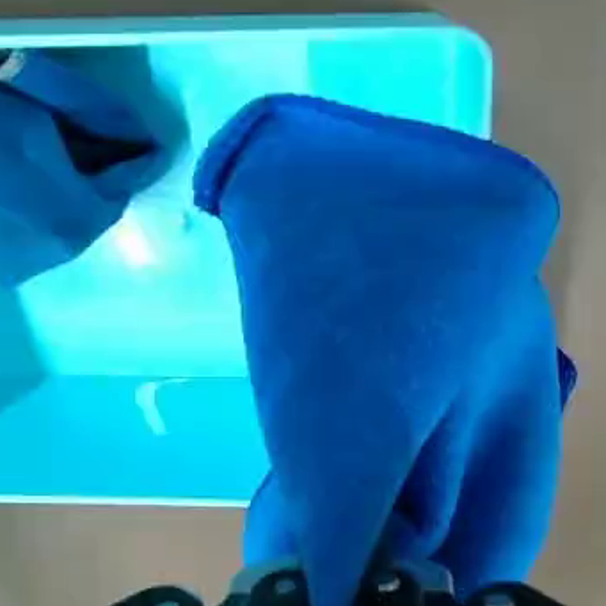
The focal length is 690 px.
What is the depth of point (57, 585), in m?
0.557
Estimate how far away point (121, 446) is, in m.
0.396
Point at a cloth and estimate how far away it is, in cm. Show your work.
Location: (390, 239)
Edges: (250, 375), (553, 334)
Size in the image = √((553 − 250)² + (375 − 334)²) = 306 px
Physical size ≈ 6.5 cm
Distance from the camera = focal length × physical size ÷ size in the image = 690 × 6.5 ÷ 306 = 14.7 cm
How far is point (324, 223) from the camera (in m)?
0.139
